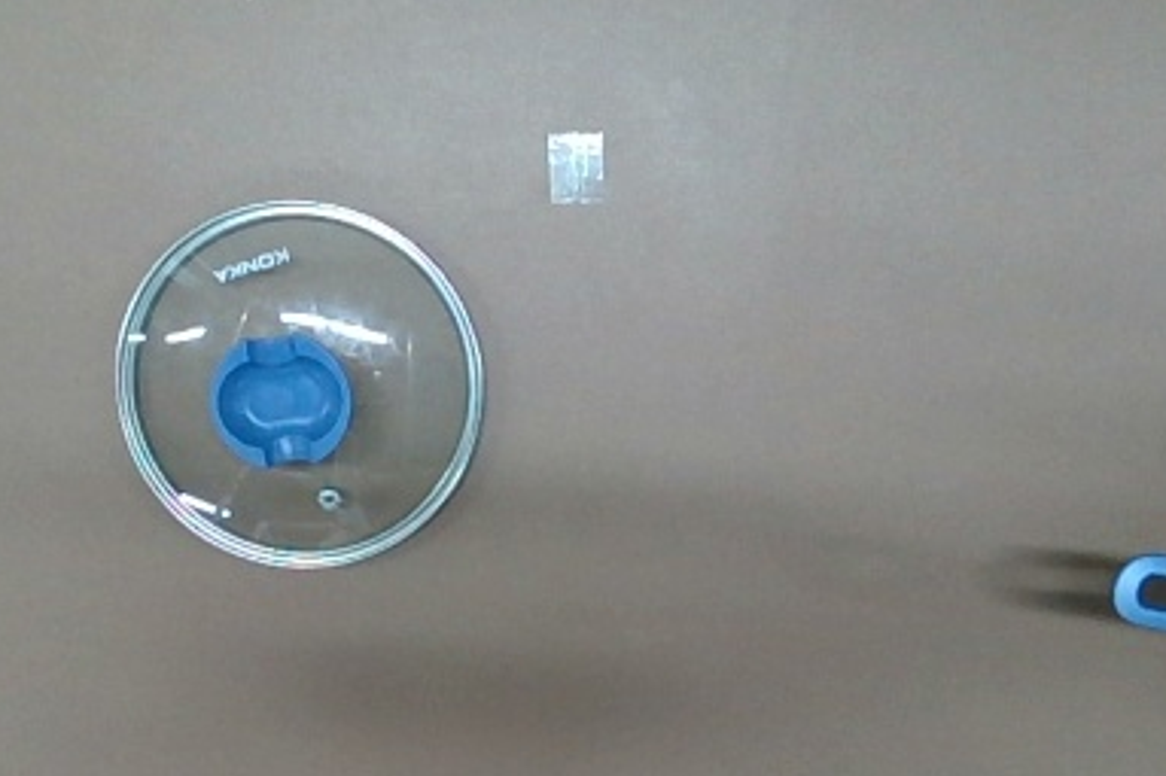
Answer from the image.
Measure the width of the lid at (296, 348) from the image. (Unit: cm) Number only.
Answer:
17.2
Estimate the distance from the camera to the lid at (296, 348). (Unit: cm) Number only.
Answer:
50.2
